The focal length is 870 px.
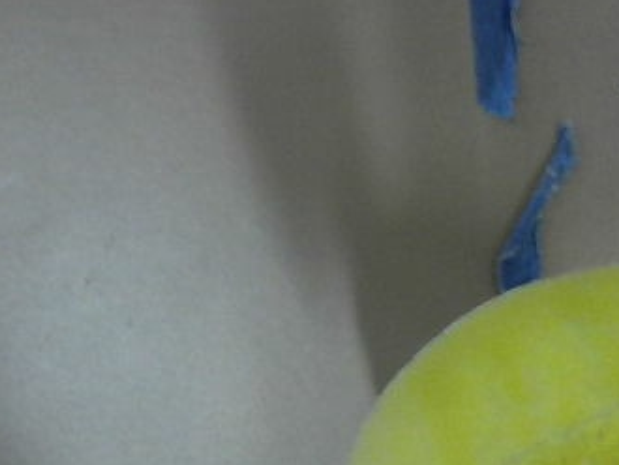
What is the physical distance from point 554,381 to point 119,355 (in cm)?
10.0

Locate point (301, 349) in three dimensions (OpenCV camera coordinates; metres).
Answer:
(-0.002, 0.026, 0.191)

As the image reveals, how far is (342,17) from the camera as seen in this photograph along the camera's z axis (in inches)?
6.74

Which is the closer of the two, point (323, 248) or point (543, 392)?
point (543, 392)

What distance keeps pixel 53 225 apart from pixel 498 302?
0.09 metres

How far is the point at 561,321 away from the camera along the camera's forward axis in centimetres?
14.6

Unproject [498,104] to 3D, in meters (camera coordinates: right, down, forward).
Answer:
(0.038, -0.026, 0.177)

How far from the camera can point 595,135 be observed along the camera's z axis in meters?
0.18

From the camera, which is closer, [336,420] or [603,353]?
[603,353]

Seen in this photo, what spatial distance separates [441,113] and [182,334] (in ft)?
0.24

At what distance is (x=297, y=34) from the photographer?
17.2 centimetres

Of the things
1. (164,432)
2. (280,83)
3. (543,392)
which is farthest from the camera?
(164,432)

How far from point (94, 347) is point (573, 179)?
0.354 feet

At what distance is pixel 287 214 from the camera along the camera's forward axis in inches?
7.16

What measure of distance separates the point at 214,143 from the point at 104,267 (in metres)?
0.04

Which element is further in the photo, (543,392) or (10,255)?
(10,255)

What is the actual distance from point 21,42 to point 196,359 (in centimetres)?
7.4

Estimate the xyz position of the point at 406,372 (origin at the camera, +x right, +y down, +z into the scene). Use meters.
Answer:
(0.019, 0.027, 0.170)

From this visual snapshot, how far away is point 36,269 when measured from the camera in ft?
0.60

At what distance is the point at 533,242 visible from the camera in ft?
0.61

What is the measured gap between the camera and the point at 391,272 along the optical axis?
0.19m

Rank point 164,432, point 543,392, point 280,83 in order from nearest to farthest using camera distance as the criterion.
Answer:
point 543,392, point 280,83, point 164,432

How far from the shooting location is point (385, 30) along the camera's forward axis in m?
0.17
